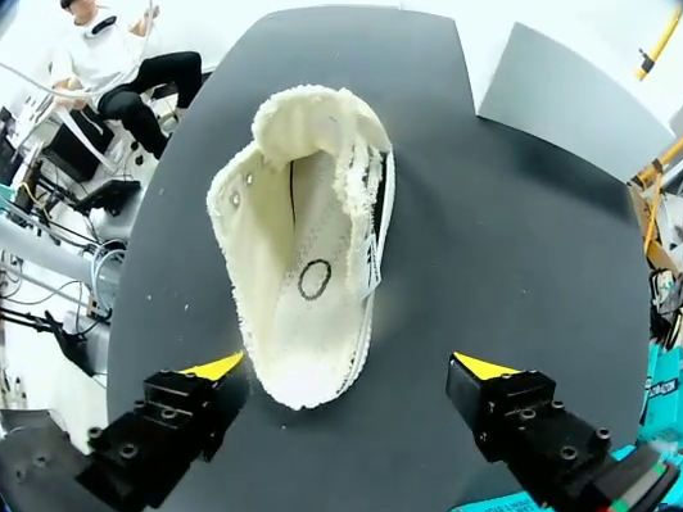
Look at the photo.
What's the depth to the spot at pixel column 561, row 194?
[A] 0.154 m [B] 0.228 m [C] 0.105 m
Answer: B
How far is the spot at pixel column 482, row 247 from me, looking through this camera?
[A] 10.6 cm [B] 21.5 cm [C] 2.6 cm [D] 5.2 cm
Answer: B
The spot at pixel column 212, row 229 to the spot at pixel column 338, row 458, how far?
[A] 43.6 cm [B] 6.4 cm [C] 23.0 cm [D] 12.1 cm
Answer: C
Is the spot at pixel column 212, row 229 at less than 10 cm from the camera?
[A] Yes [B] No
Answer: B
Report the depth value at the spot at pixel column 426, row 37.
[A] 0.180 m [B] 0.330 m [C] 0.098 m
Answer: B
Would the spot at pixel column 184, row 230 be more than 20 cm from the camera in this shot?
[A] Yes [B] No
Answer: A
